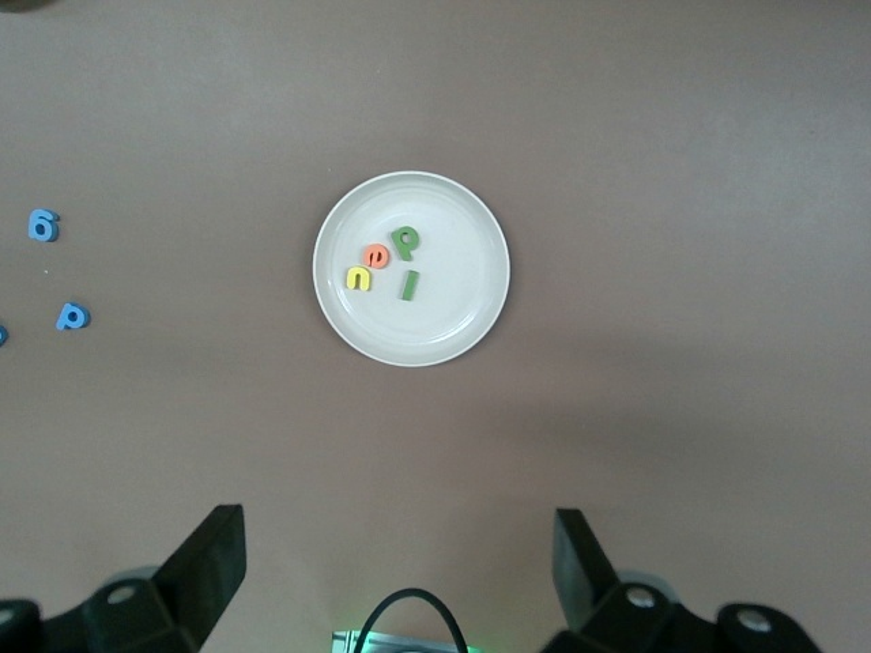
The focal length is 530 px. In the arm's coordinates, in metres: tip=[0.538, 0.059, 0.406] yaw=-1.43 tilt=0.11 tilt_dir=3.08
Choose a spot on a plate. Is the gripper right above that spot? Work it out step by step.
Plate: pixel (413, 268)
Where the gripper would land: (433, 299)
Gap right in the picture ≈ -0.021 m
Gap up in the picture ≈ 0.032 m
Picture right, in the arm's axes = (cos(yaw), sin(yaw)) = (cos(-1.43), sin(-1.43)) = (0.140, -0.990)
Picture up, in the arm's axes = (-sin(yaw), cos(yaw)) = (0.990, 0.140)
Move = gap right × picture right + gap up × picture up = -0.021 × (0.140, -0.990) + 0.032 × (0.990, 0.140) = (0.029, 0.025) m
Target = tip + move = (0.538, 0.059) + (0.029, 0.025) = (0.567, 0.084) m
Length of the move = √(0.029² + 0.025²) = 0.038 m
Lined up (within 0.02 m)? 0.038 ≥ 0.02, so no
